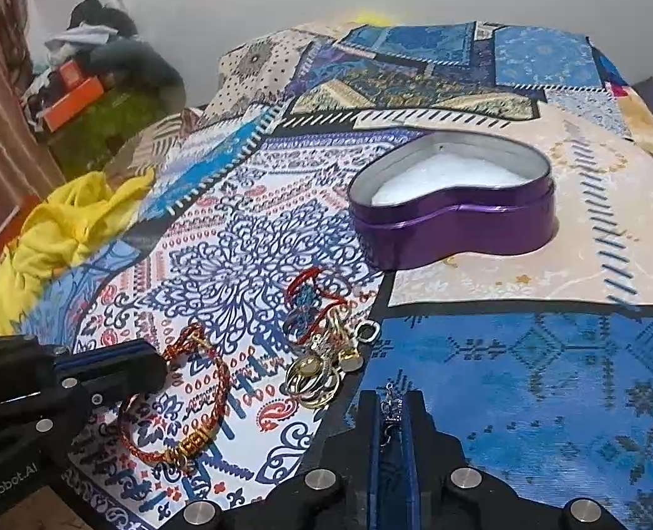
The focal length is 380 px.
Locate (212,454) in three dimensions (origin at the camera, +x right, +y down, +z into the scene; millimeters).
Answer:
(-46, 71, 131)

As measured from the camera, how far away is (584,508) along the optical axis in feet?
0.17

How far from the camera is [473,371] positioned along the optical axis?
0.12m

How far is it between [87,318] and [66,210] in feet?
1.70

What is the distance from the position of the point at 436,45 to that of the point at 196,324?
748 mm

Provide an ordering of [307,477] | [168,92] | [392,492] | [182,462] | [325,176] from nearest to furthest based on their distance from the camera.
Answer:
[307,477]
[392,492]
[182,462]
[325,176]
[168,92]

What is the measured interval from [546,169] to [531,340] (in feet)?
0.28

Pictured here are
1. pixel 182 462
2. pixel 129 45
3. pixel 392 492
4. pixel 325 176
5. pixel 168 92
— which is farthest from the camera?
pixel 168 92

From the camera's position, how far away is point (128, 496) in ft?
0.39

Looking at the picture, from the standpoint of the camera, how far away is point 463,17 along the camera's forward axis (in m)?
1.14

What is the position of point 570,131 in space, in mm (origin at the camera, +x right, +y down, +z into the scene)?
(182, -109, 241)

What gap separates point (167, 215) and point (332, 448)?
0.23m

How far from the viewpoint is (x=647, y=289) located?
0.11m

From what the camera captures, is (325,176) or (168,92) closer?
(325,176)

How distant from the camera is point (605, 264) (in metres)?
0.13

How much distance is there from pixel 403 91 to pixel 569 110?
32.0 cm

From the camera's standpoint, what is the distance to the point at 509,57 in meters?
0.58

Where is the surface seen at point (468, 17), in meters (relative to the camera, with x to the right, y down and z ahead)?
(0.470, -0.928, 1.136)

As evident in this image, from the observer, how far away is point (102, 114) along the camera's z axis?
1.36 metres

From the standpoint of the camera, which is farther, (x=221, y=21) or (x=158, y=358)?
(x=221, y=21)

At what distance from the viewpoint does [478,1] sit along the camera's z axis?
1.08 meters

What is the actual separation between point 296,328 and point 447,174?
115 millimetres

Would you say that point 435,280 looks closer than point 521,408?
No
